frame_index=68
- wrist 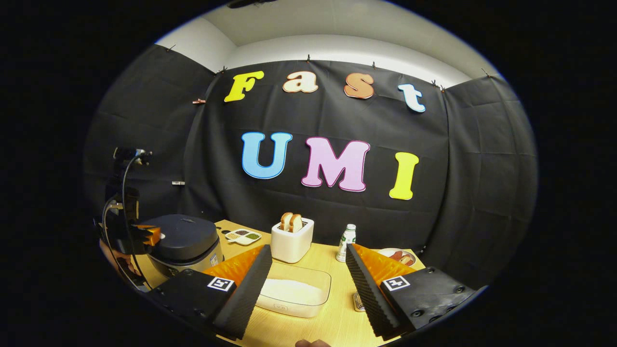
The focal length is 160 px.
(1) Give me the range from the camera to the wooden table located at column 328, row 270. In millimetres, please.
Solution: 512 millimeters
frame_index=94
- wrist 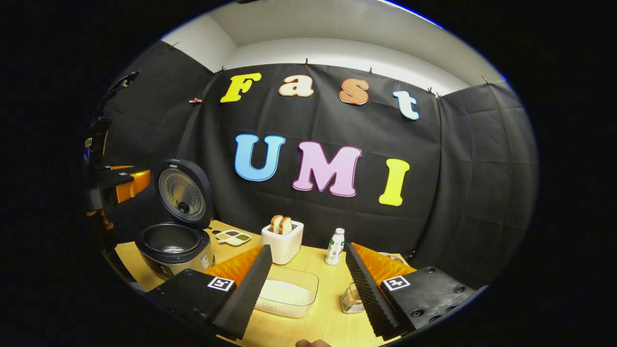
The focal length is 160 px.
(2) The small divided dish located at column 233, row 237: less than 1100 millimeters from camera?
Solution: yes
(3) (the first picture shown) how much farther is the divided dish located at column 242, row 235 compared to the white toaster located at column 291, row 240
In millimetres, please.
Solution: 159 millimeters
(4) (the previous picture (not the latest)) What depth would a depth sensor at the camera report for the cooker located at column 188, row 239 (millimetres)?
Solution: 259 millimeters
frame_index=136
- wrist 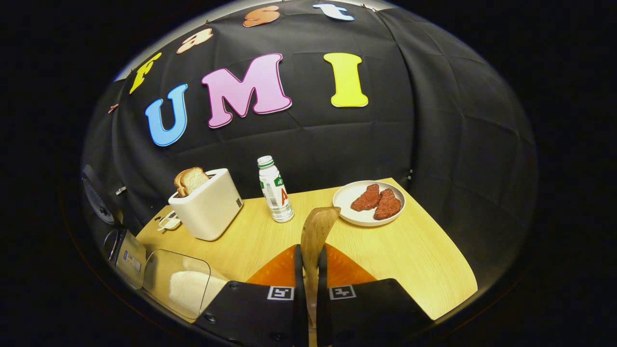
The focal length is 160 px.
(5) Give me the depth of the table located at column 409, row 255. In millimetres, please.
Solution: 215 millimeters
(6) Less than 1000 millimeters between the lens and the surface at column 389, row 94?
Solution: yes
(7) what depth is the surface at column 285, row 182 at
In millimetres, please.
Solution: 653 millimeters
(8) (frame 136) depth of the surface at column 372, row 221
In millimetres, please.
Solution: 310 millimeters
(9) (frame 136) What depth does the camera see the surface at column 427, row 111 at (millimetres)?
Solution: 497 millimeters
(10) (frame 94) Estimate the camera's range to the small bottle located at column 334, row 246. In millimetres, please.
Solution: 584 millimeters
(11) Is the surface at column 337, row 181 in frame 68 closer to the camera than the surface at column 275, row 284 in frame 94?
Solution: no
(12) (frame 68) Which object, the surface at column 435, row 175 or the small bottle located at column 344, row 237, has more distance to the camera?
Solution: the surface at column 435, row 175
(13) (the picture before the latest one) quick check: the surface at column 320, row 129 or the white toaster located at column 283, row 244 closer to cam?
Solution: the white toaster located at column 283, row 244
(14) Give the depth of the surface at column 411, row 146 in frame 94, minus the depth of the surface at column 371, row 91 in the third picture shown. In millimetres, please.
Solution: 326 millimeters
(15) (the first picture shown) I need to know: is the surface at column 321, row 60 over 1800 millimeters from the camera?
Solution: no
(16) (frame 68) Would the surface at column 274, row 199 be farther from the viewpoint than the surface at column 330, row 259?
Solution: yes
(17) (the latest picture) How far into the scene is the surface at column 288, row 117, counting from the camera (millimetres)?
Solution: 546 millimeters
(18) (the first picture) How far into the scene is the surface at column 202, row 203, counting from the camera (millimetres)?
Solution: 825 millimeters
